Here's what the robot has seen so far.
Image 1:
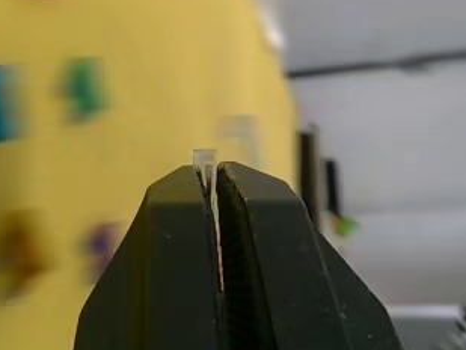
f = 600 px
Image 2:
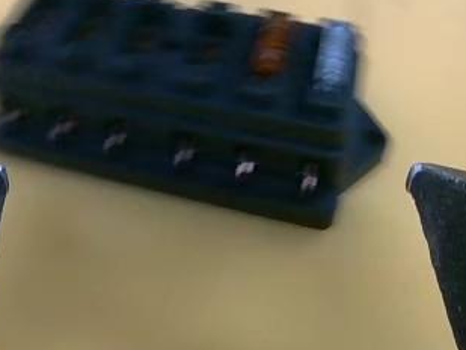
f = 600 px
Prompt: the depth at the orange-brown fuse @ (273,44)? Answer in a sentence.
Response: That's 15.0 centimeters.

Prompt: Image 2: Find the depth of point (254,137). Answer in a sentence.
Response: Point (254,137) sits about 14.2 centimeters away.

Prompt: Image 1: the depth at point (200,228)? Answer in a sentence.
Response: That's 7.4 centimeters.

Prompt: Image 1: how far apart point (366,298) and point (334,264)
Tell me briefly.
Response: Straight line: 0.5 centimeters.

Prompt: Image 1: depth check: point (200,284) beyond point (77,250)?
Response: No.

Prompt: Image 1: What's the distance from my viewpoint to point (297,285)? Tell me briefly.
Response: 6.7 centimeters from the camera.

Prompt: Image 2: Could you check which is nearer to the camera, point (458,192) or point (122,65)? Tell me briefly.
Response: Looks like point (458,192).

